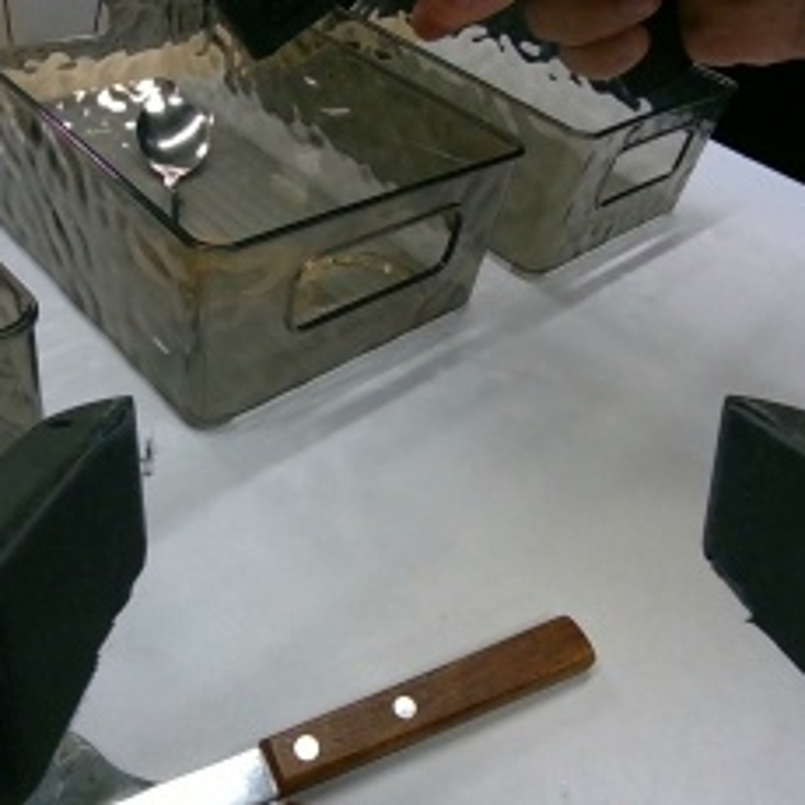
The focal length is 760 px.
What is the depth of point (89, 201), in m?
0.25
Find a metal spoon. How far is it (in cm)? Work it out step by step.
Position in the image: (173, 124)
Endpoints: (139, 139), (204, 156)
Apparent size = √((204 - 139)² + (156 - 139)²) = 67 px
Physical size ≈ 3.2 cm
Depth = focal length × physical size / apparent size = 760 × 3.2 / 67 = 36.3 cm
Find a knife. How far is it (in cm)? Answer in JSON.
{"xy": [386, 722], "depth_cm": 19.0}
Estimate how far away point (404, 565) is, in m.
0.24
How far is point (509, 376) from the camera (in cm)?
31.5
